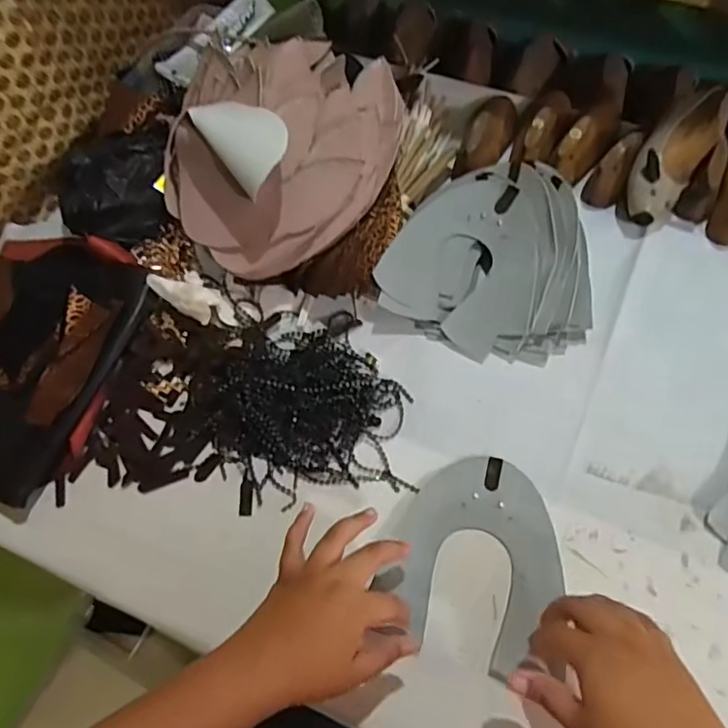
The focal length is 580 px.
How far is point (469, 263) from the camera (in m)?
0.530
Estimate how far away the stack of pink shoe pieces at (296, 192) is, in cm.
57.1
